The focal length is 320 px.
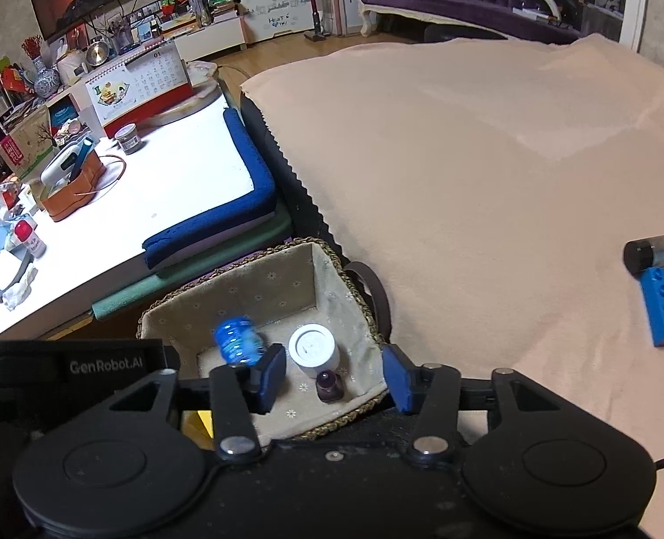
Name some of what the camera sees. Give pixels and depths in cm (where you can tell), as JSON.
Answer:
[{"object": "beige cloth", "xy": [482, 178], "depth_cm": 28.8}, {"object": "dark cylinder", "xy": [652, 253]}]

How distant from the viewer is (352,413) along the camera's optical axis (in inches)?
9.45

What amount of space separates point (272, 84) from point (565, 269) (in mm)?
544

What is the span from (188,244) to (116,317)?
0.187 m

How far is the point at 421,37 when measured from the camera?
1.828 meters

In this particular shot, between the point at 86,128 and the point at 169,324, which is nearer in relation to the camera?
the point at 169,324

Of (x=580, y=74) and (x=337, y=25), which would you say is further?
(x=337, y=25)

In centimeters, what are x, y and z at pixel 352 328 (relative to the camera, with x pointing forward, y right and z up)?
(30.7, 2.0, -5.5)

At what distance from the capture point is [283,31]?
84.31 inches

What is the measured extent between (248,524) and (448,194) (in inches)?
11.73

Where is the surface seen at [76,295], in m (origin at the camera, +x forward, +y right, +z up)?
(0.401, -0.400, -0.040)

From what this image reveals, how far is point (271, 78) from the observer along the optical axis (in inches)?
21.39

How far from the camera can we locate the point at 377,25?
1.959 metres

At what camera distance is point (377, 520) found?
0.039m

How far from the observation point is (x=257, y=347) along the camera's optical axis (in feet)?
1.090

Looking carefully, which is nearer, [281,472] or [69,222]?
[281,472]

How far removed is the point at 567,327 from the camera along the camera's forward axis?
0.191 meters

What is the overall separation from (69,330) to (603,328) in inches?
27.34
